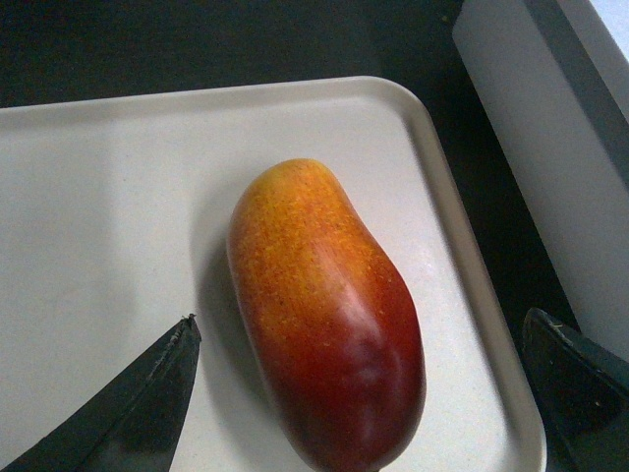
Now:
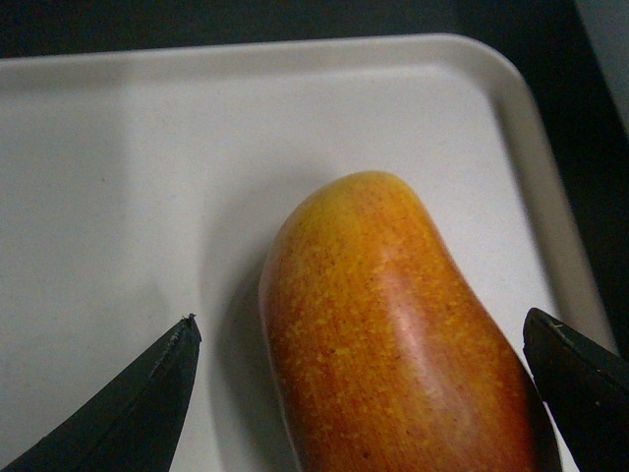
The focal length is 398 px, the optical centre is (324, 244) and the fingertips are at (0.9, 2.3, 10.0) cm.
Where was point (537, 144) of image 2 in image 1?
[433, 145]
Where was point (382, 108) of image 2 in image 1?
[322, 126]
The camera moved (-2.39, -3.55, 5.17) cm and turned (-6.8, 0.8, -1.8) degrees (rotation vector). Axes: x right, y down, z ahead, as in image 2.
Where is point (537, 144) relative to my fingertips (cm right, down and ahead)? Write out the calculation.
Same point in image 1: (433, 145)
Lens distortion: small
Without the rotation = (433, 145) rotated by (6.8, -0.8, 1.8) degrees = (435, 97)
Parallax in x = 435 - 537 = -102 px
Pixels from centre = 435 - 324 = 111 px
Depth = (focal length * move right - pixels from centre * move ahead) / parallax = (398 * (-2.39) - 111 * 5.17) / (-102) = (-951.22 - 573.87) / (-102) = -1525.09 / (-102) = 15.0 cm
Right of the camera = (x - centre x) * depth / focal length = (537 - 324) * 15.0 / 398 = 8.0 cm
Down from the camera = (y - centre y) * depth / focal length = (144 - 244) * 15.0 / 398 = -3.8 cm
From the fingertips = (right, down, depth) - fingertips = (8.0, -3.8, 15.0) - (0.9, 2.3, 10.0) = (7.1, -6.1, 5.0) cm
If I closed now, would that point be between the fingertips? no
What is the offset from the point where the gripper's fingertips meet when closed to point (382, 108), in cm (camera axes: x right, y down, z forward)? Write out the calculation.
Same point in image 1: (322, 126)
Lens distortion: small
Without the rotation = (322, 126) rotated by (6.8, -0.8, 1.8) degrees = (321, 72)
Parallax in x = 321 - 382 = -61 px
Pixels from centre = 321 - 324 = -3 px
Depth = (focal length * move right - pixels from centre * move ahead) / parallax = (398 * (-2.39) - (-3) * 5.17) / (-61) = (-951.22 - (-15.51)) / (-61) = -935.71 / (-61) = 15.3 cm
Right of the camera = (x - centre x) * depth / focal length = (382 - 324) * 15.3 / 398 = 2.2 cm
Down from the camera = (y - centre y) * depth / focal length = (108 - 244) * 15.3 / 398 = -5.2 cm
From the fingertips = (right, down, depth) - fingertips = (2.2, -5.2, 15.3) - (0.9, 2.3, 10.0) = (1.3, -7.5, 5.3) cm
If I closed now, would that point be between the fingertips? no
